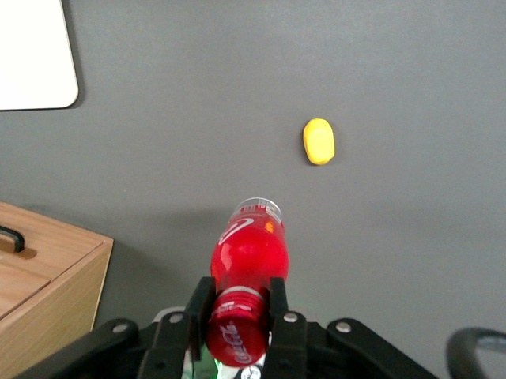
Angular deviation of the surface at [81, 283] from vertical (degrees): 1°
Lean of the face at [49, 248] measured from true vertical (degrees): 2°
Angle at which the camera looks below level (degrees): 74°
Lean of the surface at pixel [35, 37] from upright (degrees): 89°
